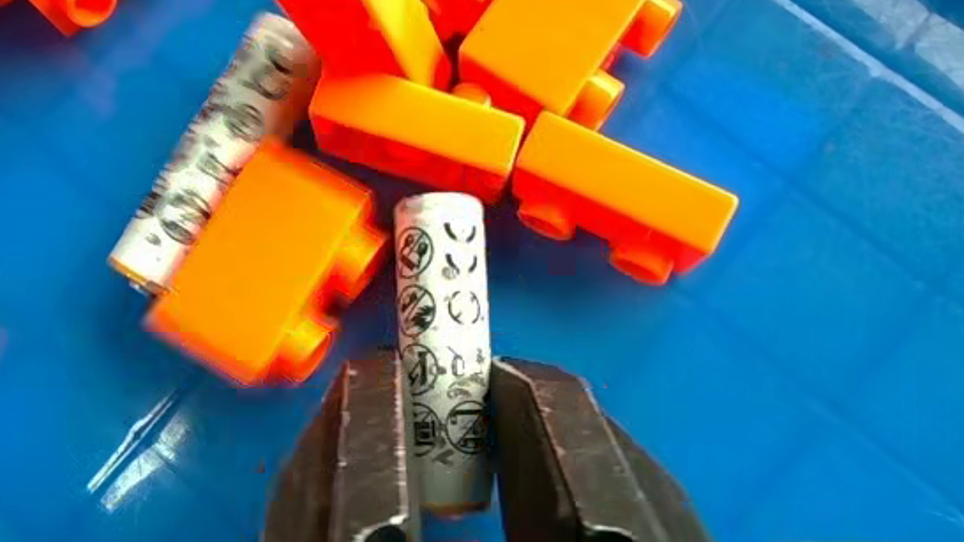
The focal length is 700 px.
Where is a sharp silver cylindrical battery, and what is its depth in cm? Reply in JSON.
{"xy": [438, 226], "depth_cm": 10.0}
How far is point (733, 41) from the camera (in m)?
0.117
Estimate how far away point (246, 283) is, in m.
0.095
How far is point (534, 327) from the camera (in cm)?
11.1
